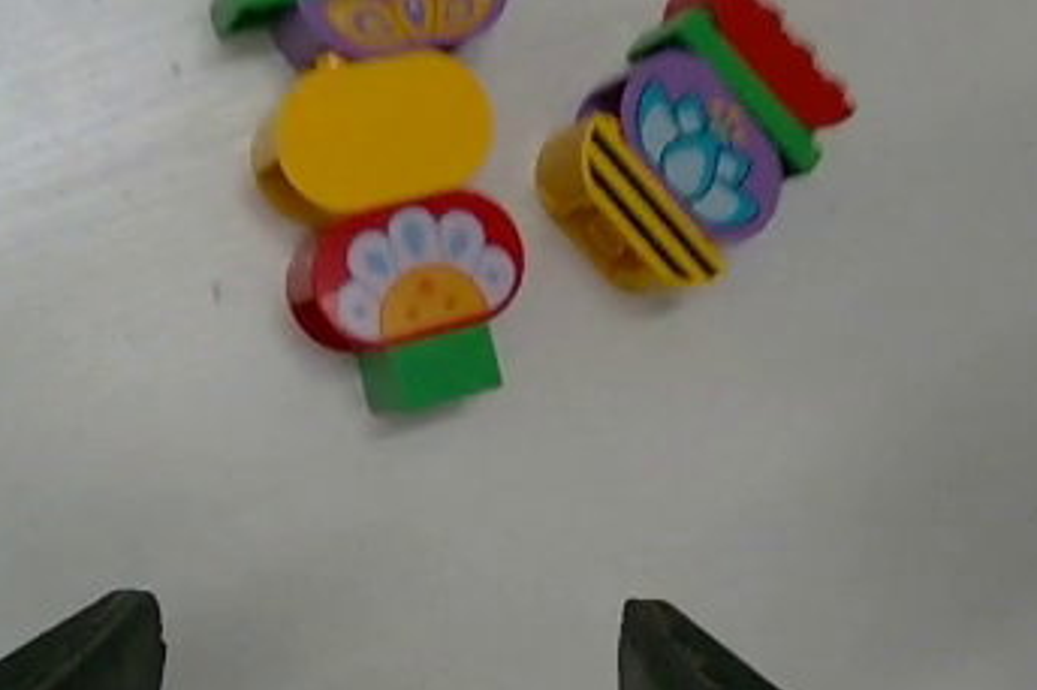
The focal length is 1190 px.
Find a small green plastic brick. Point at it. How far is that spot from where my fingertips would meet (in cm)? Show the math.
Where the fingertips would meet: pixel (383, 624), depth ≈ 14.9 cm
Small green plastic brick: pixel (685, 28), depth ≈ 35.5 cm
Forward = object depth - fingertip depth = 35.5 - 14.9 = 20.6 cm
Right of the fingertips ≈ 8.3 cm
Down from the fingertips ≈ -15.6 cm
Distance = √(forward² + right² + down²) = √(20.6² + 8.3² + (-15.6)²) = 27.1 cm
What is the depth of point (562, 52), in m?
0.374
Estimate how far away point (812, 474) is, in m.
0.419
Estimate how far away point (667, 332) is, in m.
0.395
